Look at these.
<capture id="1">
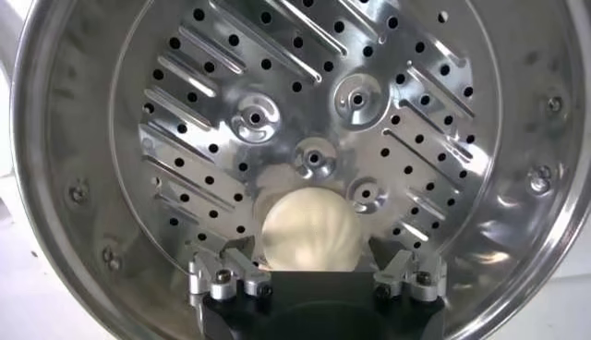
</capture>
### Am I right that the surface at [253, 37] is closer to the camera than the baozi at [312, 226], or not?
Yes

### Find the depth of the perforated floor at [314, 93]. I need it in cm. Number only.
20.8

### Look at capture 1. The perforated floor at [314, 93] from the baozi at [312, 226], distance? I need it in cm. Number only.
9.8

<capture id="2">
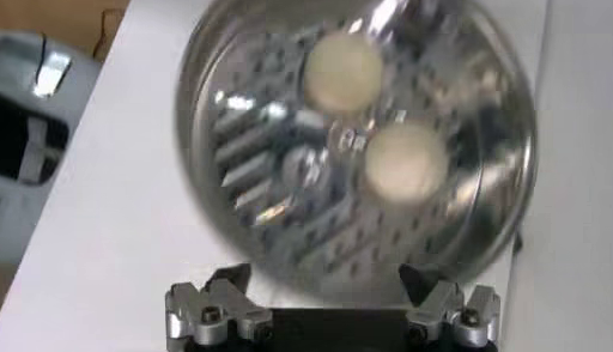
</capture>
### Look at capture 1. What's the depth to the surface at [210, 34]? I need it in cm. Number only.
19.0

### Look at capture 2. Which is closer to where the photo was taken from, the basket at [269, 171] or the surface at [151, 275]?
basket at [269, 171]

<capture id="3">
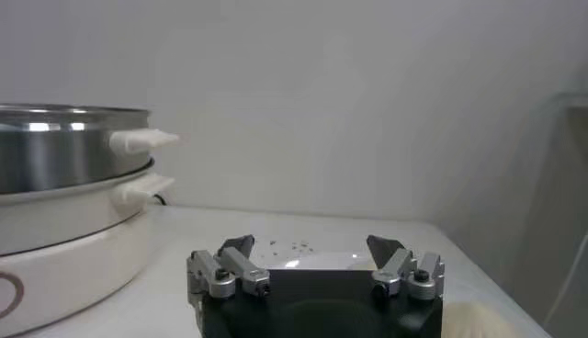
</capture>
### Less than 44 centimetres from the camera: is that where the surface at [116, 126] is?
Yes

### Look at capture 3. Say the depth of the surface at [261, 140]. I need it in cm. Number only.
64.2

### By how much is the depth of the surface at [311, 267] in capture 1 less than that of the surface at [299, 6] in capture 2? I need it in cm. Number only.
16.4

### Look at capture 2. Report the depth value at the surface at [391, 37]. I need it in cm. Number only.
40.1

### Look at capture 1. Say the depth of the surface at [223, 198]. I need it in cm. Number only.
22.9

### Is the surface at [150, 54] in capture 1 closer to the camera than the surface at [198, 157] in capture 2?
Yes

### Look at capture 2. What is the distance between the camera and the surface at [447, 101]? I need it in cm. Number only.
39.7

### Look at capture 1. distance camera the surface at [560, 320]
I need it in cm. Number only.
41.3

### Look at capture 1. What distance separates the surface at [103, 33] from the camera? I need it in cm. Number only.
16.0

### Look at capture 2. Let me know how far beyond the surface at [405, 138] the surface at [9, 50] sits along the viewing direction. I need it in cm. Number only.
66.4

